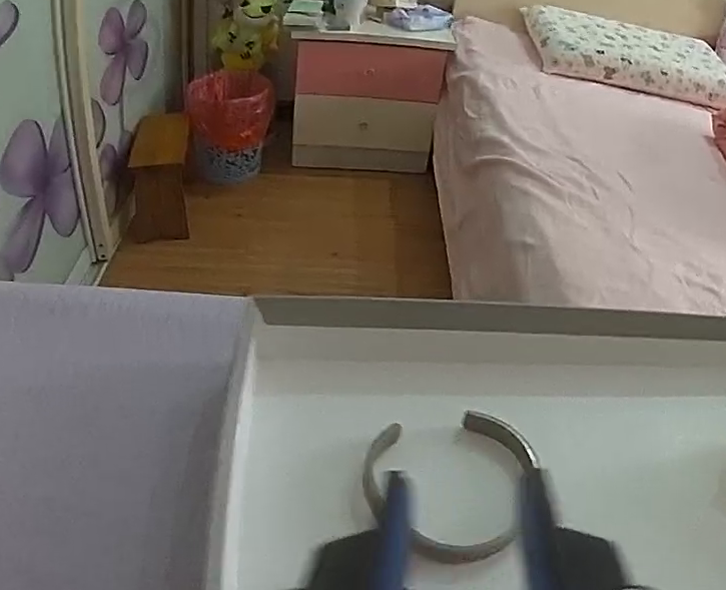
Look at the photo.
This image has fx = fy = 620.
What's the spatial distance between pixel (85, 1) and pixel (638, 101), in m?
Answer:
1.40 m
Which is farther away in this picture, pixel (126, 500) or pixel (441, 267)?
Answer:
pixel (441, 267)
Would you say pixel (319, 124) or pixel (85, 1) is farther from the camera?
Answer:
pixel (319, 124)
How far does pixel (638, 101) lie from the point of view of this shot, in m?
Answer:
1.47 m
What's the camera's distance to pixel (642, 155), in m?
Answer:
1.22 m
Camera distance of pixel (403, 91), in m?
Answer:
1.75 m
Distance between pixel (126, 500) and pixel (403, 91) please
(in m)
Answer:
1.69 m
